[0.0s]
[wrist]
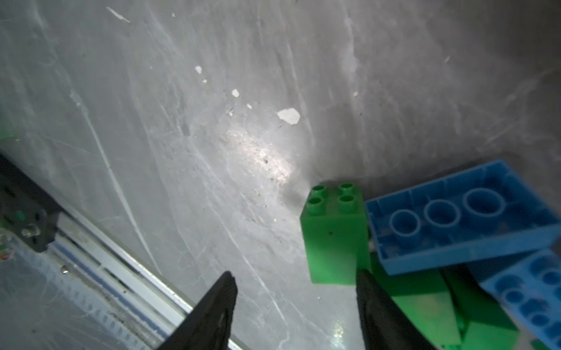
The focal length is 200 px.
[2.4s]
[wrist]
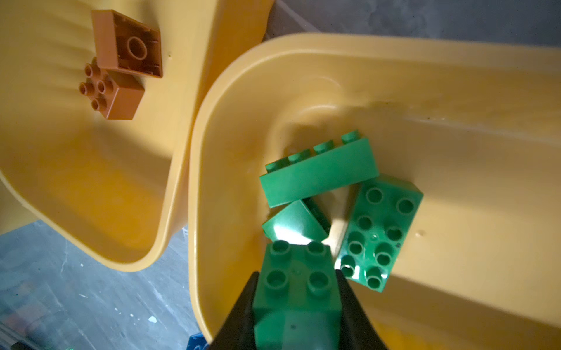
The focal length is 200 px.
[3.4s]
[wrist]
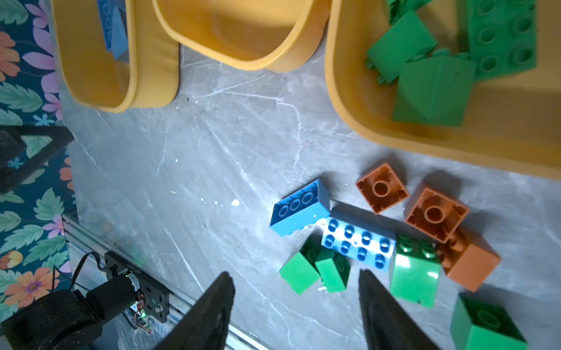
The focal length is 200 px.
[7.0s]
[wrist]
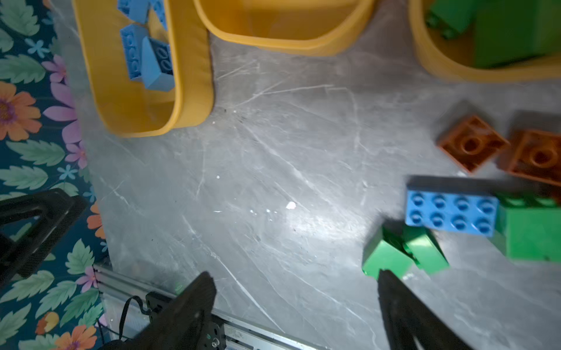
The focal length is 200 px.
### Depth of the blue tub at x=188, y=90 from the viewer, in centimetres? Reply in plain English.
21.4 cm, roughly.

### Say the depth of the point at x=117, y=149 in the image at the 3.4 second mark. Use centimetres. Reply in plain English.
36.2 cm, roughly.

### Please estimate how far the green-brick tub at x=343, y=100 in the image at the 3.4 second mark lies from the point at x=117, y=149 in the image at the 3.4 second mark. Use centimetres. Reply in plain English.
About 42.7 cm, straight-line.

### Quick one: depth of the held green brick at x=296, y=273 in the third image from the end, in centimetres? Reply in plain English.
Roughly 8.1 cm.

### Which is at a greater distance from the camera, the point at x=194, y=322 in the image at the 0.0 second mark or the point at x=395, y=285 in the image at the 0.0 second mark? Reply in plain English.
The point at x=395, y=285 in the image at the 0.0 second mark, by depth.

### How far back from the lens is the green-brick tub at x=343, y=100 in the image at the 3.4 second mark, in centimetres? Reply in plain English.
It's about 13.0 cm away.

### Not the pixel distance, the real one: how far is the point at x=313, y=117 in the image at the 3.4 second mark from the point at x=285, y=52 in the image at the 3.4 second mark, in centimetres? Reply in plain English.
Straight line: 7.6 cm.

